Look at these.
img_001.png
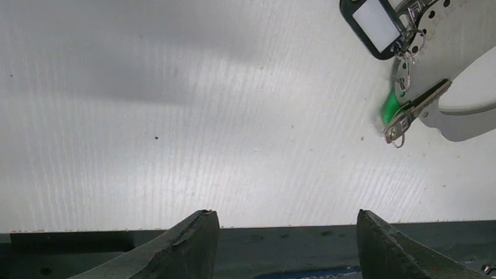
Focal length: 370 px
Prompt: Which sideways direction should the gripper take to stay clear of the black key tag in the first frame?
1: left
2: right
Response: 1

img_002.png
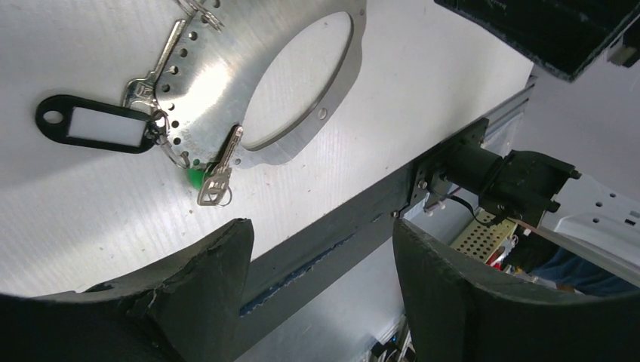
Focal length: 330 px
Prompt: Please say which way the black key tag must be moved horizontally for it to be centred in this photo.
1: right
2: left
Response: 1

